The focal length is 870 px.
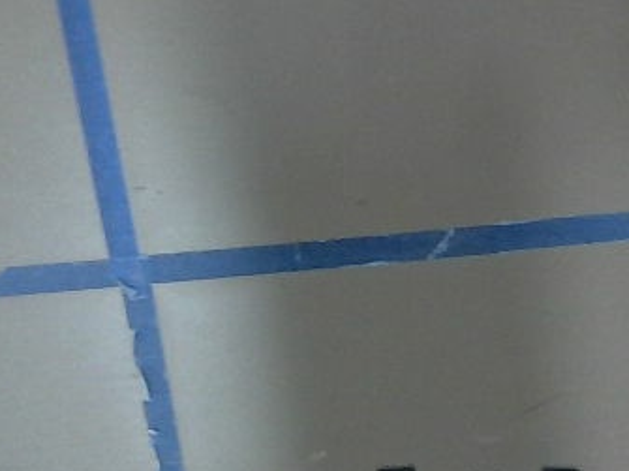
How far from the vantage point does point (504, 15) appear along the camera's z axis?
273 millimetres

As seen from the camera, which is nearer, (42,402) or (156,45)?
(156,45)

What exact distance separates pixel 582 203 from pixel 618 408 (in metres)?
0.08

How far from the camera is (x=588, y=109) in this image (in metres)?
0.28

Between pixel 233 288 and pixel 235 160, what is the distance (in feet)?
0.15

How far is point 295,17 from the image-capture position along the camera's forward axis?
0.910ft

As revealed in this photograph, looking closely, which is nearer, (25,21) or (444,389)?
(25,21)

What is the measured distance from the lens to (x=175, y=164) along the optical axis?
0.29 meters

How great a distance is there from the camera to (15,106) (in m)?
0.29

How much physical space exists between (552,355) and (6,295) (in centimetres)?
19.0

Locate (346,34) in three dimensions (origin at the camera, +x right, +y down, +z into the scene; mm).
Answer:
(10, -64, 278)

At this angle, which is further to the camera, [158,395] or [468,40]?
[158,395]

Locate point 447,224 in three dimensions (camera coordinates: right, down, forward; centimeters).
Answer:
(4.5, -0.4, 29.3)

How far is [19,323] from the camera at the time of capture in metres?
0.31

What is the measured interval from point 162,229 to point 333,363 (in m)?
0.07

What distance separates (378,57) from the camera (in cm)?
27.9

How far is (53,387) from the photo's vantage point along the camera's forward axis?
0.32 m

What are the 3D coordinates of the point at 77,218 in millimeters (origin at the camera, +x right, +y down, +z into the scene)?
(-78, -6, 300)

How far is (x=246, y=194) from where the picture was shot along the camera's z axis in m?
0.29

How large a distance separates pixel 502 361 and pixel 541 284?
3.2 centimetres

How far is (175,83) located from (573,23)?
5.11 inches
